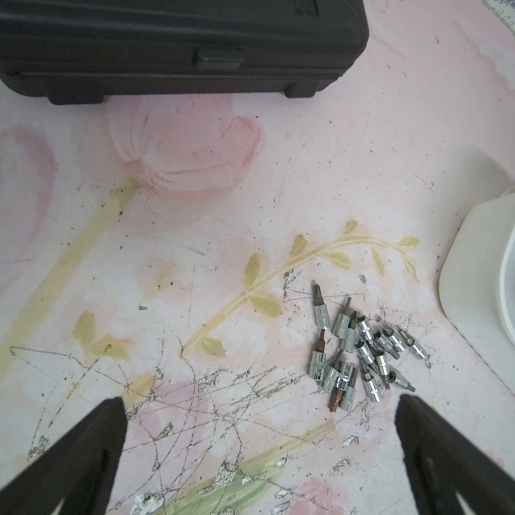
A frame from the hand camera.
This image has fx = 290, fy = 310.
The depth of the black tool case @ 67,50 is 5 inches.
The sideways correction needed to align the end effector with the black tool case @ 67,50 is 4 inches left.
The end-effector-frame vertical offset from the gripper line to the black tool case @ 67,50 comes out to 4 inches up.
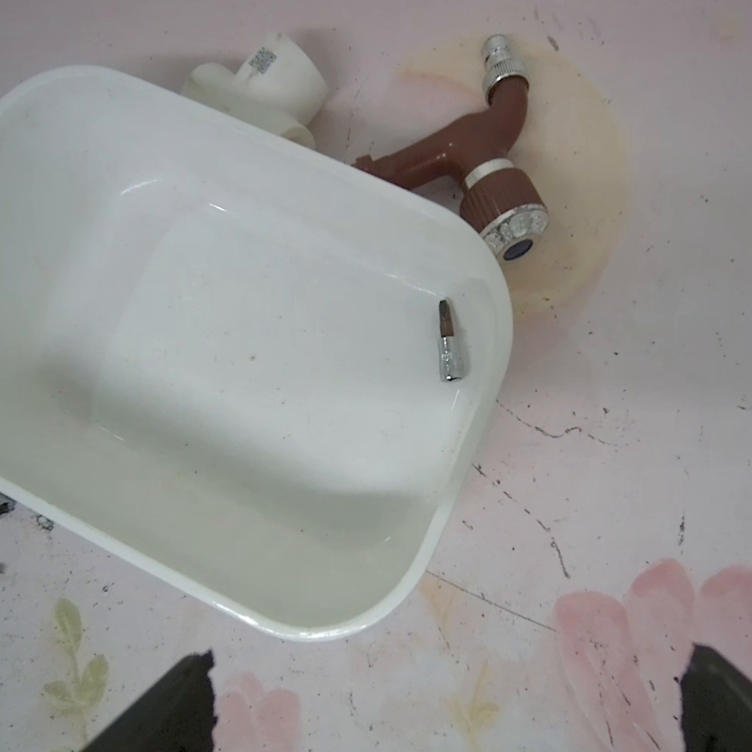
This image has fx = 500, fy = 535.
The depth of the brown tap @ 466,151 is 9 inches.
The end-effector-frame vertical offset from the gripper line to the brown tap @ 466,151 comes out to 3 inches up.
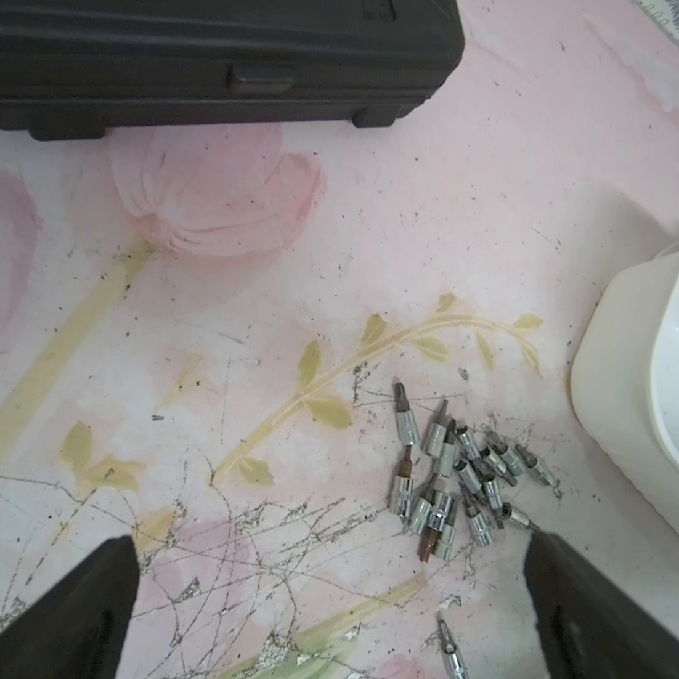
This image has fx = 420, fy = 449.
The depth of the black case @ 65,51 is 6 inches.
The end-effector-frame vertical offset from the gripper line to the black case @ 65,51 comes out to 4 inches up.
